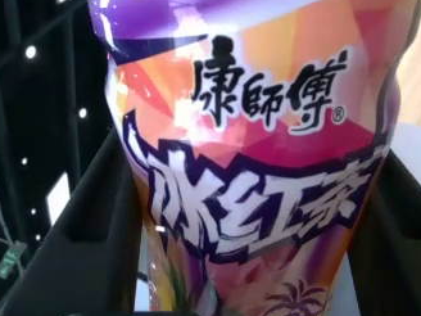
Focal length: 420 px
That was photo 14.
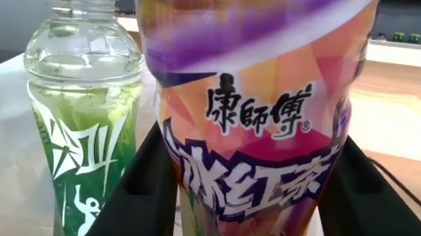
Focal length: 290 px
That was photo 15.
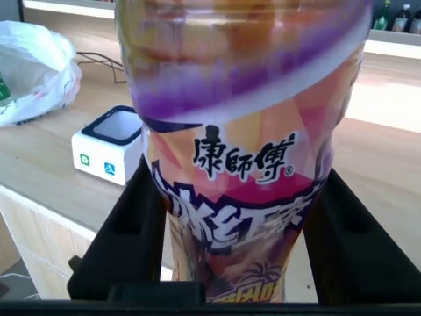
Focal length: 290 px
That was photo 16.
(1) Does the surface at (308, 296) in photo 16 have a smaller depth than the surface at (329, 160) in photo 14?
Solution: No.
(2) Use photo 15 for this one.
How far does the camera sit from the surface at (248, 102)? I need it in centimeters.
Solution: 6.6 cm.
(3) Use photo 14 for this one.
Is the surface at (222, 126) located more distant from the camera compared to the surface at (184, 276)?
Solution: No.
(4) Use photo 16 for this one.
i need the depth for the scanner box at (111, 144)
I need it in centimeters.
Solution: 38.1 cm.
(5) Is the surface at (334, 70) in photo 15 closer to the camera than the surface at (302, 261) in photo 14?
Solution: Yes.
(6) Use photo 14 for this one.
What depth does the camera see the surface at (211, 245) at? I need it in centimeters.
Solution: 8.5 cm.
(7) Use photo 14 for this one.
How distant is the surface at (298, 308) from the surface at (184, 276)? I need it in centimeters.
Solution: 2.8 cm.
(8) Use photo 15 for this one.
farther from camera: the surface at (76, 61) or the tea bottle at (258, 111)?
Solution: The surface at (76, 61).
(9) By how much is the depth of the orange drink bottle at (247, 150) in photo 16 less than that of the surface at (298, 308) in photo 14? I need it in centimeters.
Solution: 2.9 cm.
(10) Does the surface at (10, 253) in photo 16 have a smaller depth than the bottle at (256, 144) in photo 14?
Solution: No.
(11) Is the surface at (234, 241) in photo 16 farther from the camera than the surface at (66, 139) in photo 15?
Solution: No.
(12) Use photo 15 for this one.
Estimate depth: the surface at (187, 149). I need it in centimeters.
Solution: 8.1 cm.
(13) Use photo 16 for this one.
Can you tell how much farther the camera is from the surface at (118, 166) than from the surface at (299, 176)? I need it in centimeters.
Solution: 30.2 cm.
